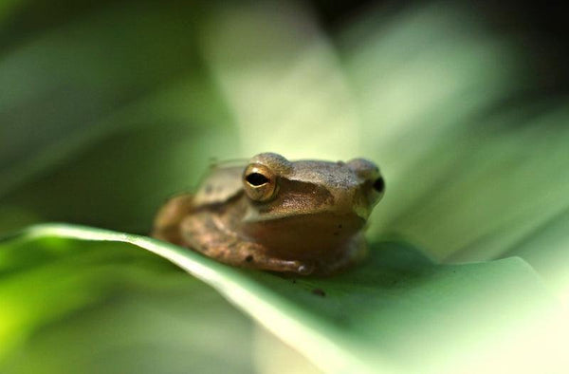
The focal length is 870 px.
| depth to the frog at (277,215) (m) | 0.104 |
